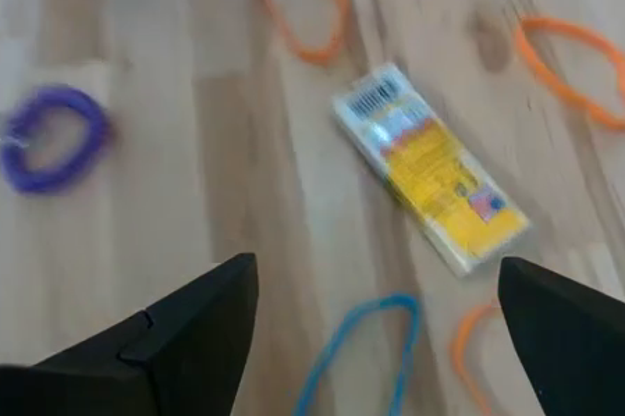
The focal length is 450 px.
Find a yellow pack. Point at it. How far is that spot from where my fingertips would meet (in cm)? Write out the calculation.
Where the fingertips would meet: at (379, 285), depth ≈ 11.0 cm
Yellow pack: at (421, 159), depth ≈ 19.9 cm
Forward = object depth - fingertip depth = 19.9 - 11.0 = 8.9 cm
Right of the fingertips ≈ 2.6 cm
Down from the fingertips ≈ -4.0 cm
Distance = sqrt(forward^2 + right^2 + down^2) = sqrt(8.9^2 + 2.6^2 + (-4.0)^2) = 10.1 cm
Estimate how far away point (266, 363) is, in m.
0.188
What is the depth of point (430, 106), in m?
0.222
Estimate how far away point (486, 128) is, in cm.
21.9
